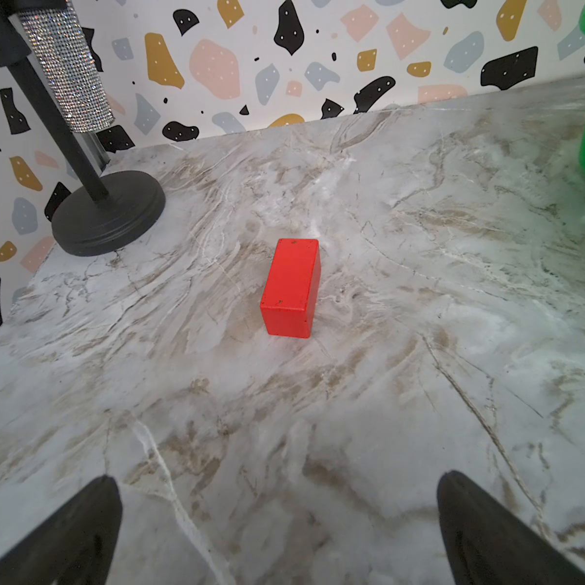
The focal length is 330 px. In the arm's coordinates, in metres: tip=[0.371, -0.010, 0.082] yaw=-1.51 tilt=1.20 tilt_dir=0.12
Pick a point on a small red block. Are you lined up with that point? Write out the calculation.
Small red block: at (291, 291)
Where the gripper would land, going straight down: (302, 534)
Offset right in the picture ≈ 0.003 m
Offset up in the picture ≈ 0.111 m
Picture right, in the arm's axes = (cos(yaw), sin(yaw)) = (cos(-1.51), sin(-1.51)) = (0.061, -0.998)
Picture up, in the arm's axes = (-sin(yaw), cos(yaw)) = (0.998, 0.061)
Move = offset right · picture right + offset up · picture up = 0.003 · (0.061, -0.998) + 0.111 · (0.998, 0.061) = (0.111, 0.004) m
New position = tip + move = (0.371, -0.010) + (0.111, 0.004) = (0.482, -0.006) m
Distance to move = √(0.111² + 0.004²) = 0.111 m
Lined up (within 0.02 m)? 0.111 ≥ 0.02, so no
